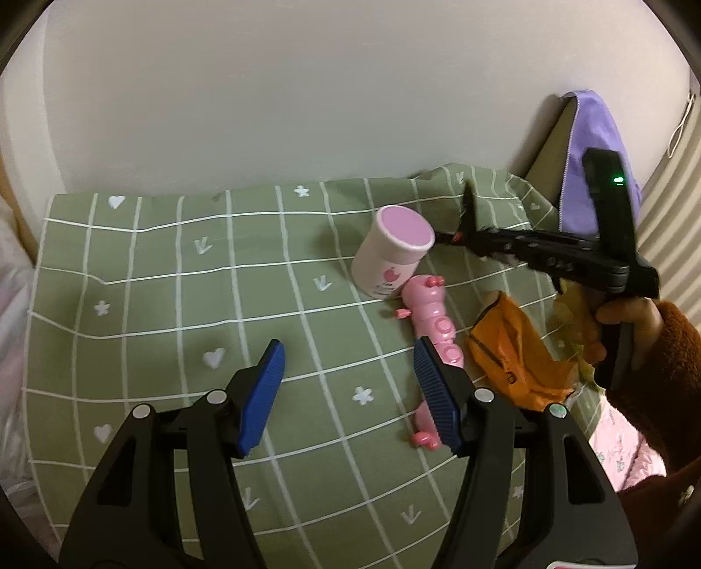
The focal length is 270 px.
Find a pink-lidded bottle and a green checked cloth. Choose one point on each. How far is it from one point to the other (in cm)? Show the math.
Pink-lidded bottle: pixel (391, 254), depth ≈ 19.4 cm
Green checked cloth: pixel (175, 306), depth ≈ 17.0 cm
Difference in the image plane ≈ 16.4 cm
Depth difference = 19.4 − 17.0 = 2.4 cm
Total distance = √(difference in the image plane² + depth difference²) = √(16.4² + 2.4²) = 16.6 cm
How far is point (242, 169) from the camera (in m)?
0.214
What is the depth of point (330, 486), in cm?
13.4
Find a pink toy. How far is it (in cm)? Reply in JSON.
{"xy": [432, 324], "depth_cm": 20.2}
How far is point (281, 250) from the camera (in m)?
0.225
